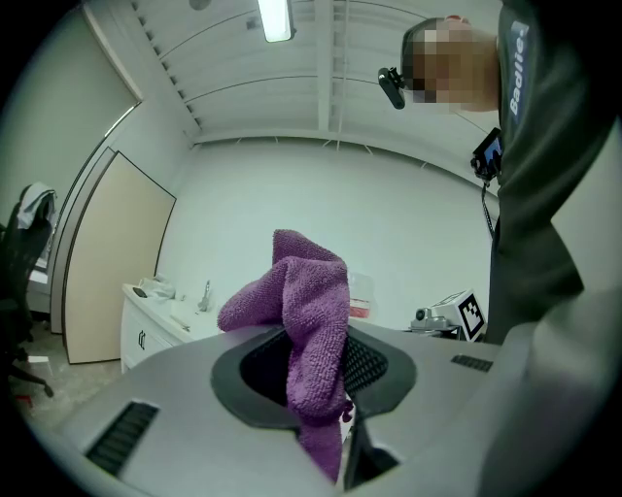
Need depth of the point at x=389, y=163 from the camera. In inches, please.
Roughly 55.9 in from the viewpoint.
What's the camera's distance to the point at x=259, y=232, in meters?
It's 1.222 m away.
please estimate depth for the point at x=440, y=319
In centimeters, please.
Looks like 16.5 cm.
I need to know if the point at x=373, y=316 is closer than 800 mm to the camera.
No.
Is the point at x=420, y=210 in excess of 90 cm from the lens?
Yes.
